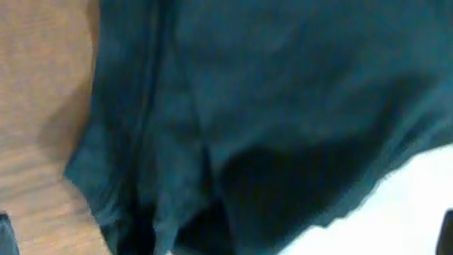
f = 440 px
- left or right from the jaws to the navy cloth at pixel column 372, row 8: right
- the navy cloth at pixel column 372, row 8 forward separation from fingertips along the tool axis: 10.0cm
